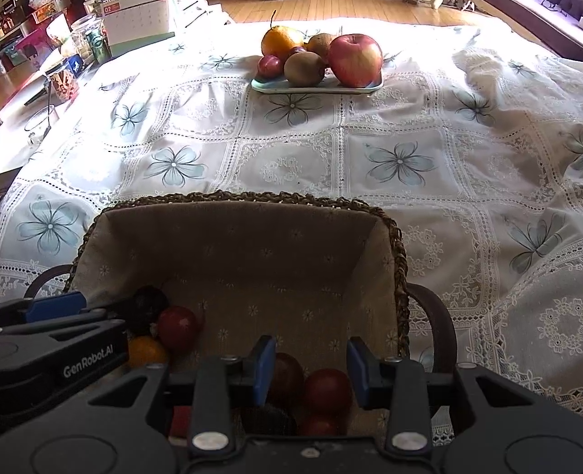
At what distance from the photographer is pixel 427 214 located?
0.30 meters

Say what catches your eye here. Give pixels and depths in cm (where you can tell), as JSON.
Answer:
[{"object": "stem", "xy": [271, 18]}, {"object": "red round fruit", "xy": [328, 390], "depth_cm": 23.0}, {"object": "large red apple", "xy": [356, 60], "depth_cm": 40.4}, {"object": "kiwi", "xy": [303, 68], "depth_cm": 44.0}, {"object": "small plum-coloured fruit", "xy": [270, 65], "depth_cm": 47.7}, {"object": "pale tray", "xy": [323, 87], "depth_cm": 46.0}]

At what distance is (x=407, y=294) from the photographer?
0.616 ft

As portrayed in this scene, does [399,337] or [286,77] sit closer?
[399,337]

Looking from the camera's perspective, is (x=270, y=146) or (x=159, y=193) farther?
(x=270, y=146)

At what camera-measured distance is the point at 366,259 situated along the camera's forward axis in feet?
0.77

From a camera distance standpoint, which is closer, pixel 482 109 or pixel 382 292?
pixel 382 292

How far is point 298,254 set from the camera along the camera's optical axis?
258 mm

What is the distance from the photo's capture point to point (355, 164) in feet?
1.25

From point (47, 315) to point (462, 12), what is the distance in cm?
282.2

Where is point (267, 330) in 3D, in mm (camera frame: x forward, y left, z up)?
(283, 21, -80)

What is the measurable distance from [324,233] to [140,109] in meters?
0.43

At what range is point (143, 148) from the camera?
17.65 inches

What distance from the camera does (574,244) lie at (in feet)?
0.69

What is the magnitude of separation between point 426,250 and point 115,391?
0.27m

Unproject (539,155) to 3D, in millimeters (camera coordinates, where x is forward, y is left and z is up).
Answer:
(332, -307, 108)

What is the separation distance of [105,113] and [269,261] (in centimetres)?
45.8

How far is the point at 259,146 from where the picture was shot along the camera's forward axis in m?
0.43
